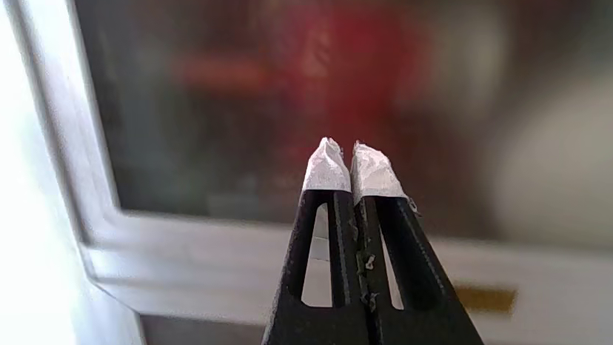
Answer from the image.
the point at column 183, row 294 z distance from camera (centimetres) ... 40.6
the point at column 195, row 275 distance from lens (centimetres) ... 39.7
the point at column 112, row 226 z-depth (centimetres) ... 38.5
